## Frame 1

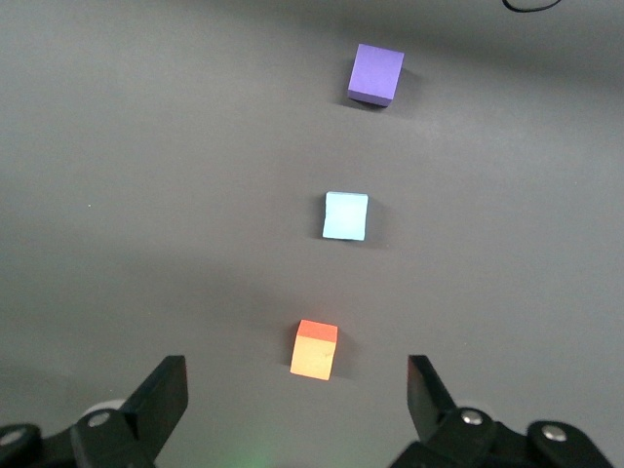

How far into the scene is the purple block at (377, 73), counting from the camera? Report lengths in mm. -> 499 millimeters.
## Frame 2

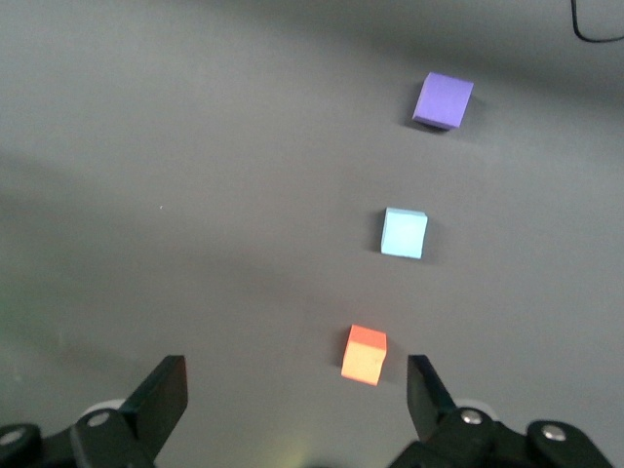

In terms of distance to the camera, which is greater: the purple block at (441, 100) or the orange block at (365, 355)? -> The orange block.
